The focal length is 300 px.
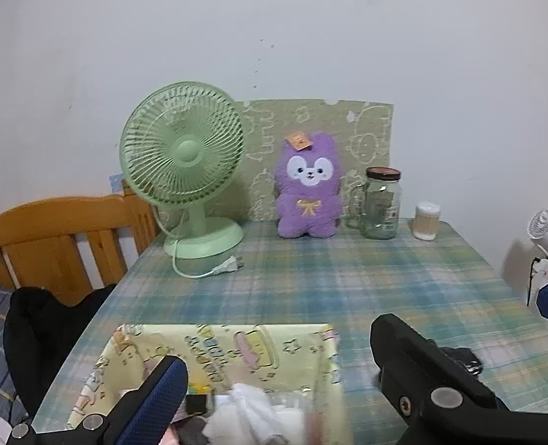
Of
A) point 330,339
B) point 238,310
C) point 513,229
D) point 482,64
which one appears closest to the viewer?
point 330,339

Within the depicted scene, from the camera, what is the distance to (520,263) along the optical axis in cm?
71.7

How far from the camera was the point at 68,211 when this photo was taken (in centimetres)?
69.4

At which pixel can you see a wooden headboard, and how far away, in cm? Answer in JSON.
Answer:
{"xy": [53, 234], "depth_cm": 71.9}

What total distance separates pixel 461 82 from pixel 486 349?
1.969ft

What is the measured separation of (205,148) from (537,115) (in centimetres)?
83.9

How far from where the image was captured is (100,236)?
2.373ft

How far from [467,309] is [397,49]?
55.3cm

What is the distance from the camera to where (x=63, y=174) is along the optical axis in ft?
2.22

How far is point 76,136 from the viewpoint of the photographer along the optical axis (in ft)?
2.11

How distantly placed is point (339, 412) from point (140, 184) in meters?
0.44

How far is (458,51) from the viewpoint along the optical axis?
53.3 cm

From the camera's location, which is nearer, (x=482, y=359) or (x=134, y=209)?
(x=482, y=359)

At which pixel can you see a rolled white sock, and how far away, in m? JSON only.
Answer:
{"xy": [259, 420], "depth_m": 0.172}

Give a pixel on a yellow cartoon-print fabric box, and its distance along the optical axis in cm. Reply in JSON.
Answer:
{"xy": [219, 347], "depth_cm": 23.7}

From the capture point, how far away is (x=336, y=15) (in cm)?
53.5

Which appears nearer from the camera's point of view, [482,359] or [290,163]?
[482,359]

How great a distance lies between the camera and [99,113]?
624 millimetres

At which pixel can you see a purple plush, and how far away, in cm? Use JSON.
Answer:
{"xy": [308, 185], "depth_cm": 58.6}

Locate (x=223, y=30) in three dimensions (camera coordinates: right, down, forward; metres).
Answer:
(-0.120, -0.423, 0.558)

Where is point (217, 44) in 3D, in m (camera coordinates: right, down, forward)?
(-0.131, -0.392, 0.571)
